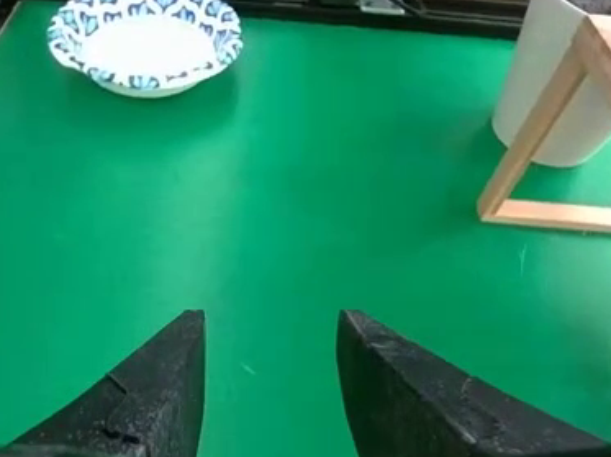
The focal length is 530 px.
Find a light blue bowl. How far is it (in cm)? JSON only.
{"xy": [146, 35], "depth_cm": 56.6}
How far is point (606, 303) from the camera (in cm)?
38.5
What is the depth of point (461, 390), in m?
0.070
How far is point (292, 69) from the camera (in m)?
0.555
